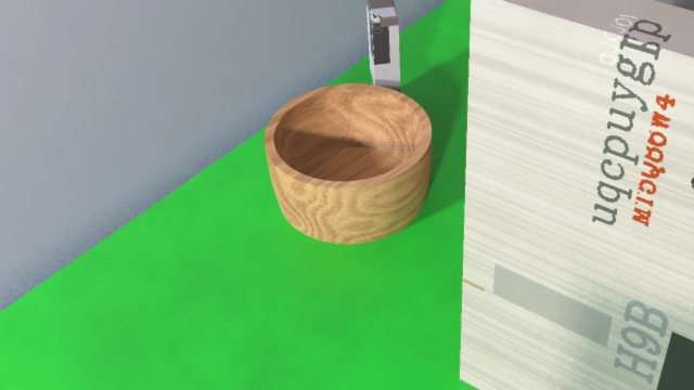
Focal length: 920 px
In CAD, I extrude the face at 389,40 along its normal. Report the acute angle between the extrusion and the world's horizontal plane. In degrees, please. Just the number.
0
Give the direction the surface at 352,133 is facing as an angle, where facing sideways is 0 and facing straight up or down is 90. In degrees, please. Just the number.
7
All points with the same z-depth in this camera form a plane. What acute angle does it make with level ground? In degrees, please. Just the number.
48
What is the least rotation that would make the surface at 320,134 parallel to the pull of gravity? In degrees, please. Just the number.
5
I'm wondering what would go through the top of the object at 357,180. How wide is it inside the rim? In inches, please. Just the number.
3
